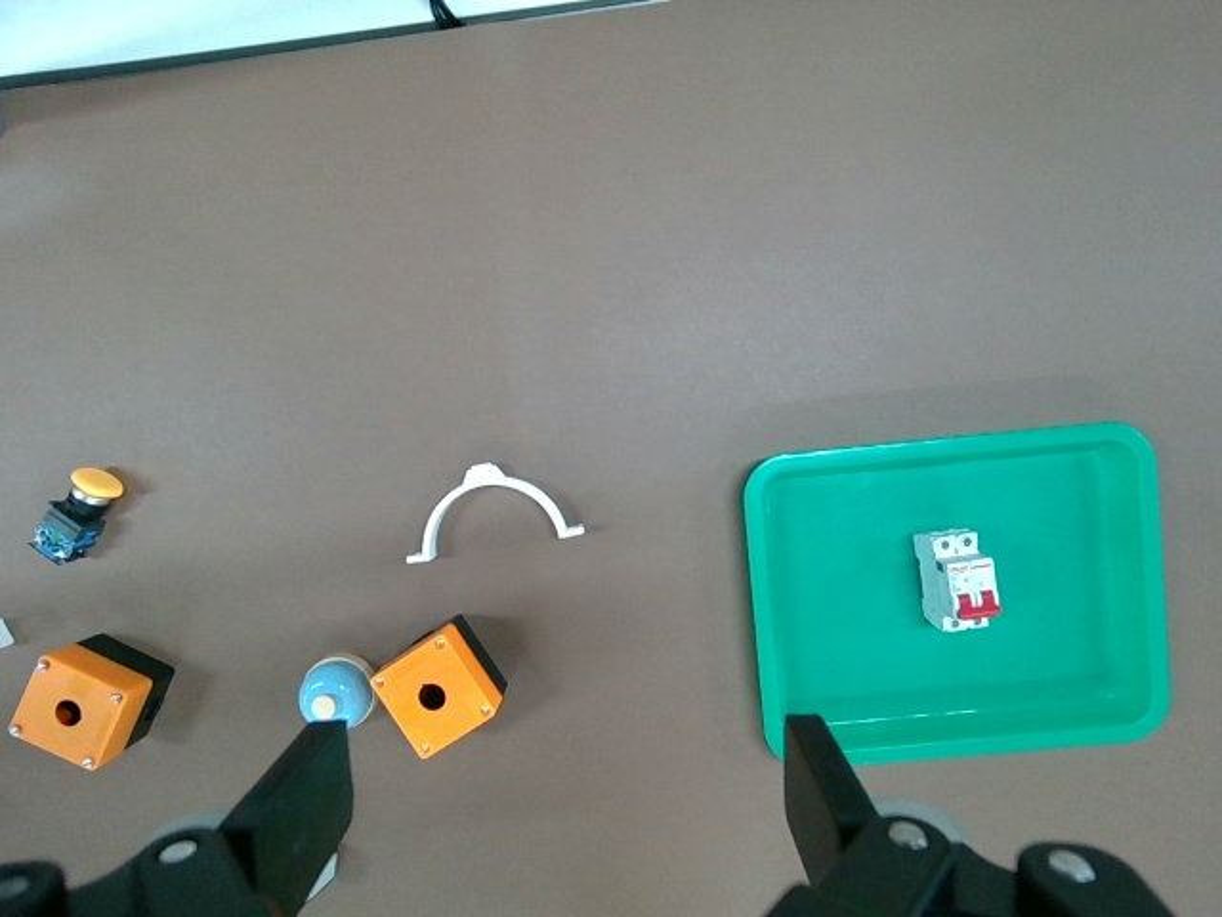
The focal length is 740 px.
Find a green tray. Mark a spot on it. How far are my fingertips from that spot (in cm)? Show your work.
Where the fingertips would meet: at (566, 730), depth ≈ 16.4 cm
Green tray: at (1066, 669), depth ≈ 62.6 cm
Forward = object depth - fingertip depth = 62.6 - 16.4 = 46.2 cm
Right of the fingertips ≈ 39.6 cm
Down from the fingertips ≈ 11.8 cm
Total distance = sqrt(forward^2 + right^2 + down^2) = sqrt(46.2^2 + 39.6^2 + 11.8^2) = 62.0 cm
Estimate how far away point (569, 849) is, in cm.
65.0
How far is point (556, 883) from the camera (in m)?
0.65
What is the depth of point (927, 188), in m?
0.61
